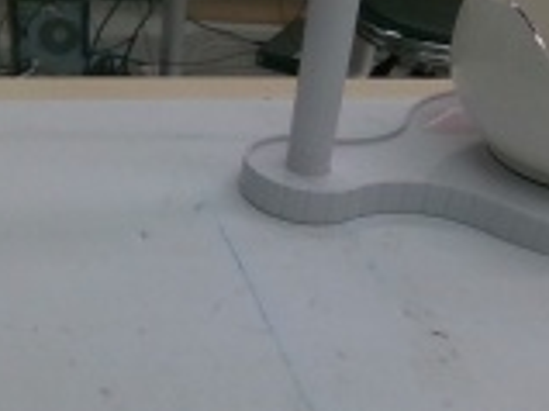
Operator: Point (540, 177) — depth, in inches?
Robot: 13.8 inches
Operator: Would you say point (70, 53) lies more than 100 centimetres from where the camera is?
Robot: Yes
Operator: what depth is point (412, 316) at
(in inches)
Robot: 11.1 inches
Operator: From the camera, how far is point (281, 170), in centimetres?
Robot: 33.9 centimetres
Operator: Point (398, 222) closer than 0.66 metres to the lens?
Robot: Yes
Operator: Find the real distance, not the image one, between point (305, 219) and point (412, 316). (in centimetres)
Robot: 7.0 centimetres
